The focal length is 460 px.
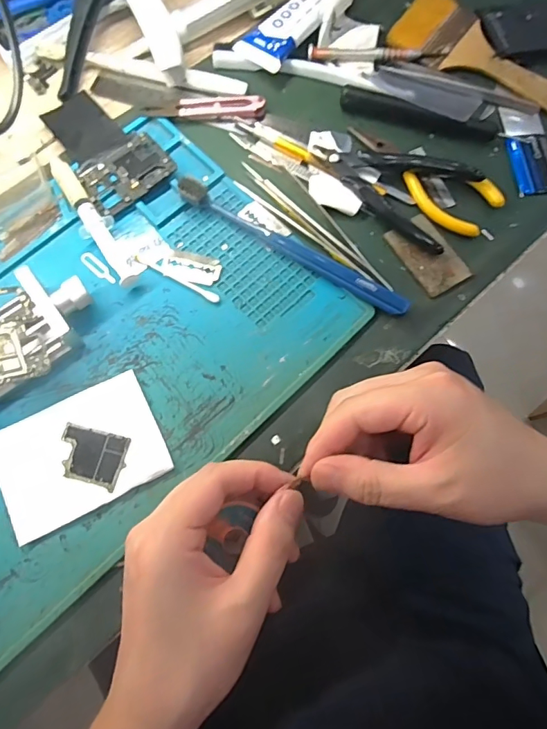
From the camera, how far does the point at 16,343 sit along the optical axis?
28.1 centimetres

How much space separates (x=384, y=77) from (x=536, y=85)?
122 millimetres

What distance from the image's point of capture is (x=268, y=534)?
0.737 feet

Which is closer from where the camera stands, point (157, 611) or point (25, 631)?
point (157, 611)

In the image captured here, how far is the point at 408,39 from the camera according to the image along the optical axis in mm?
394

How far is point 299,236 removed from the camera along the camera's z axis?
0.341 metres

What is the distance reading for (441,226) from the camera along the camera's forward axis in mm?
351

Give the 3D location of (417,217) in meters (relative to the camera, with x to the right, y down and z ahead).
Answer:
(0.107, -0.110, 0.351)

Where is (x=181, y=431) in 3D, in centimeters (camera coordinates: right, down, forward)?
(-6.0, 4.3, 30.0)

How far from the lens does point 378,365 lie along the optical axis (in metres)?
0.322

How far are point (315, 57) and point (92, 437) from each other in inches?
13.88

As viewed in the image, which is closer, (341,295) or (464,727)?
(341,295)

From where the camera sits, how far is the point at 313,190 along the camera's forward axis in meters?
0.350

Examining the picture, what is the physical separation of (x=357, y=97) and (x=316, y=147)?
56mm

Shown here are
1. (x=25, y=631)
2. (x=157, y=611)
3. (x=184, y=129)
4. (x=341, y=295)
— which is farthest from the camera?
(x=184, y=129)

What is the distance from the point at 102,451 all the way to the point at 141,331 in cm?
8.4

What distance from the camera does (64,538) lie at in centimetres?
28.0

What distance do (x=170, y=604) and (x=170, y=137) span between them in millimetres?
326

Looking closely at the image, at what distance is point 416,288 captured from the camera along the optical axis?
33.7 centimetres

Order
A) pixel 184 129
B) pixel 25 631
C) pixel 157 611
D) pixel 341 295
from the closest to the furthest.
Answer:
pixel 157 611
pixel 25 631
pixel 341 295
pixel 184 129

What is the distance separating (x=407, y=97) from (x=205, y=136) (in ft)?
0.542

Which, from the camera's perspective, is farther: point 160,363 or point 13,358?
point 160,363

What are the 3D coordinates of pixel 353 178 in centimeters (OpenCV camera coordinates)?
(6.0, -14.1, 34.9)
